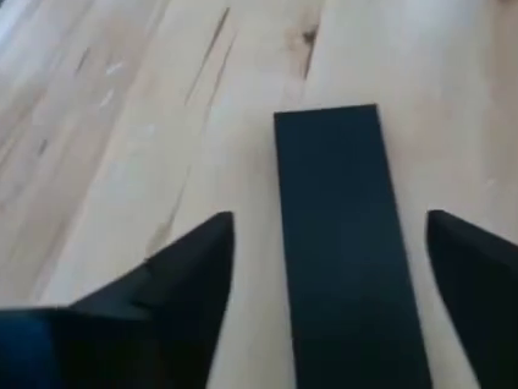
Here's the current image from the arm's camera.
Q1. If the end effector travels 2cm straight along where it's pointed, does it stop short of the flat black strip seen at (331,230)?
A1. Yep.

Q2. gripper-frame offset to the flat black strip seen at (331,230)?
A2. 0.2cm right, 2.5cm down and 4.7cm forward.

